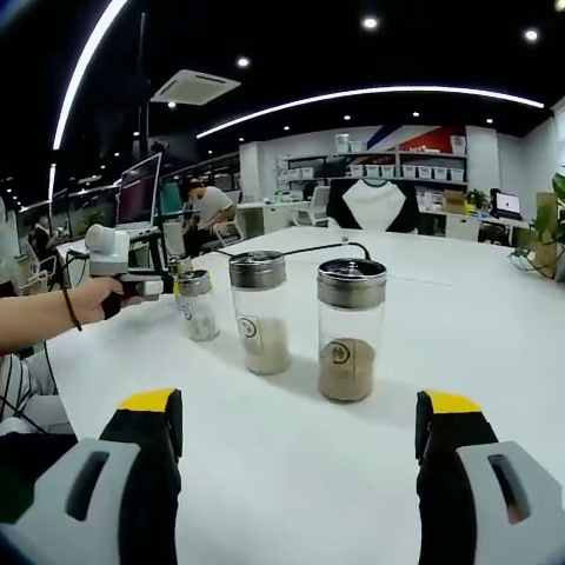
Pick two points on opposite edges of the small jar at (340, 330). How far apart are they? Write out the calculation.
Real size ~ 4.7 cm
Endpoints: (319, 330), (379, 330)
Size in pixels = 379 - 319 = 60 px
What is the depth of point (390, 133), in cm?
438.5
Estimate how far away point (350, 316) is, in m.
0.174
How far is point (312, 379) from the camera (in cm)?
23.9
